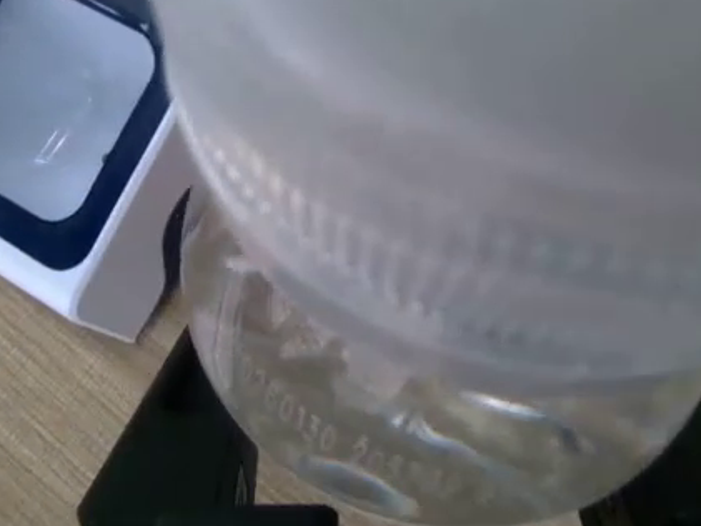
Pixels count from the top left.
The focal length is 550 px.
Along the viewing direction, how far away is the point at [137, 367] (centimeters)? 21.3 centimeters
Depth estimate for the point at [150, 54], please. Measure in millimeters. 169 millimeters
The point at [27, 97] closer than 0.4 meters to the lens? yep
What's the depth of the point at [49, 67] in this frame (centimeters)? 17.4 centimeters
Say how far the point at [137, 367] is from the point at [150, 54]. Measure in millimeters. 116 millimeters
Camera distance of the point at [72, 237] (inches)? 6.6 inches
